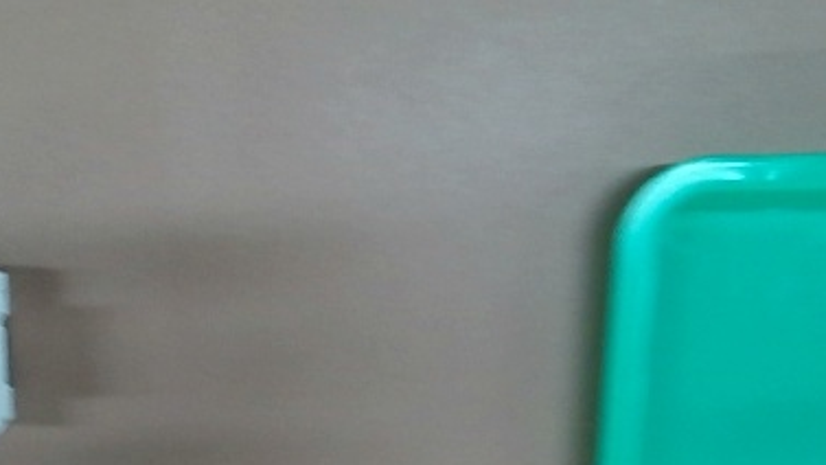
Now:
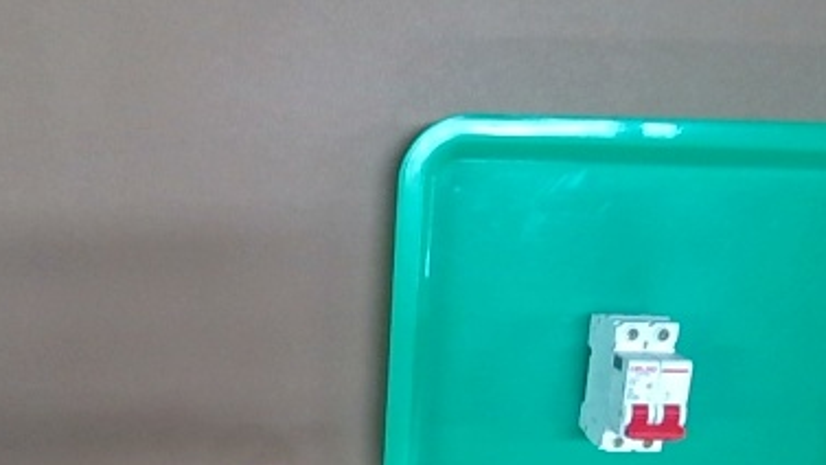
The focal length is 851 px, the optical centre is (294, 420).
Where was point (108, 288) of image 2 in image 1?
[239, 382]
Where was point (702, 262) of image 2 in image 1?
out of view
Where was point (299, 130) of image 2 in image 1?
[481, 181]
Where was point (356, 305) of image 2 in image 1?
[550, 397]
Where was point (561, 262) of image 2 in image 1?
[819, 336]
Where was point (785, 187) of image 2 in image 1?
out of view
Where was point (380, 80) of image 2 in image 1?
[586, 114]
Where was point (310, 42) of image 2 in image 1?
[496, 71]
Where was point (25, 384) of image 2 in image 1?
out of view
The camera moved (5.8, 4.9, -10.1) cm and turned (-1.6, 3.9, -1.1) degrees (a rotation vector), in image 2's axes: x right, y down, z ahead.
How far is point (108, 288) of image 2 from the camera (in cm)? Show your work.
Match in image 1: (239, 382)
Lens distortion: small
Without the rotation = (239, 382) rotated by (1.6, -3.9, 1.1) degrees = (181, 356)
Parallax in x = 181 - 108 = 73 px
Pixels from centre = 181 - 294 = -113 px
Depth = (focal length · move right - pixels from centre · move ahead) / parallax = (851 · 5.8 - (-113) · (-10.1)) / 73 = (4935.8 - 1141.3) / 73 = 3794.5 / 73 = 52.0 cm
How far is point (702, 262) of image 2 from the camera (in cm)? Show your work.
Match in image 1: out of view, so can't triangulate
Estimated depth ≈ 50.7 cm
